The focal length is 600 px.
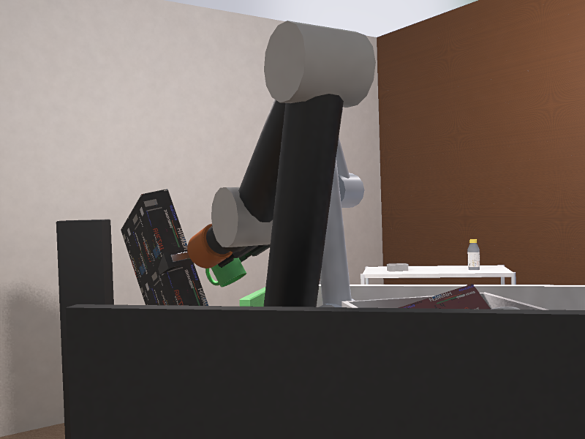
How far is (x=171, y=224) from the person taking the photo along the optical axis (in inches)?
44.77

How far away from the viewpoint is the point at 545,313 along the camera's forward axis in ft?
1.662

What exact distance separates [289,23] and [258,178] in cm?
23.5

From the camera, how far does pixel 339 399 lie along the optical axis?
1.807 feet

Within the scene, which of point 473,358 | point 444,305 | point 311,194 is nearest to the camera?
point 473,358

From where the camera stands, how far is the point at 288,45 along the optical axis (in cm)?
70.8

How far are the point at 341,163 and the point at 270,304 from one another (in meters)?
0.561

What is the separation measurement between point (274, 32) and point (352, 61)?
0.103 m

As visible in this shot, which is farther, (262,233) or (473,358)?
(262,233)

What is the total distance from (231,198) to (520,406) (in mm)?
528

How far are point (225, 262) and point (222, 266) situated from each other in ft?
0.053

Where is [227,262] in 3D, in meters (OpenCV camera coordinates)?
(-0.148, 0.098, 1.378)

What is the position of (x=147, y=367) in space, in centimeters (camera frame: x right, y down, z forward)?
(-14.4, 14.7, 59.8)

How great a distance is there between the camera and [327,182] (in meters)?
0.758

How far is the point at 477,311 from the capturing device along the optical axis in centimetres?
52.6

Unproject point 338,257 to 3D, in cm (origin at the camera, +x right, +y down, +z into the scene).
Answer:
(9.4, 7.7, 123.3)

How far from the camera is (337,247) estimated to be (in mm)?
1233

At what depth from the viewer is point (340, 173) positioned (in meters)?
1.294

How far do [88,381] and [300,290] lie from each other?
286 millimetres

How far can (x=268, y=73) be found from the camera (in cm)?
75.0

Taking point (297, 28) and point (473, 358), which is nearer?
point (473, 358)

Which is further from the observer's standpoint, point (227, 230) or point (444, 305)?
point (444, 305)

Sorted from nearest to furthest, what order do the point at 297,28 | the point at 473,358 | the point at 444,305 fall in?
the point at 473,358 → the point at 297,28 → the point at 444,305
